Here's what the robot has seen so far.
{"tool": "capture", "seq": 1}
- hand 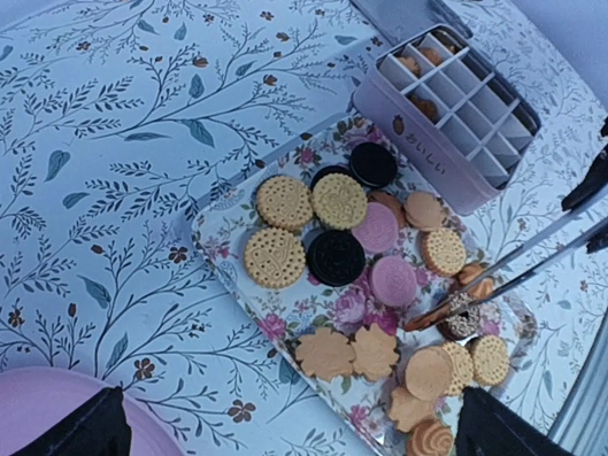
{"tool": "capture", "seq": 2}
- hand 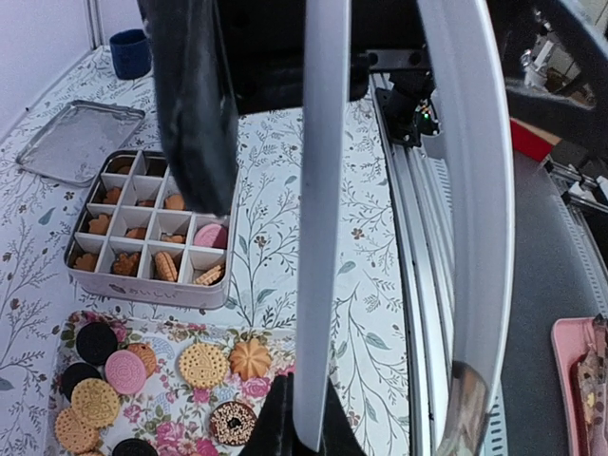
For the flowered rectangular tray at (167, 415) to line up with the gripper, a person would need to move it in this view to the right.
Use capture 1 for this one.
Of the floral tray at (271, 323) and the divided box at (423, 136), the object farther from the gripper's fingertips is the divided box.
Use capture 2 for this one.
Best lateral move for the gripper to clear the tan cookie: right.
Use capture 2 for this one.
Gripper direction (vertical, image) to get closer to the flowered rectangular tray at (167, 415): down.
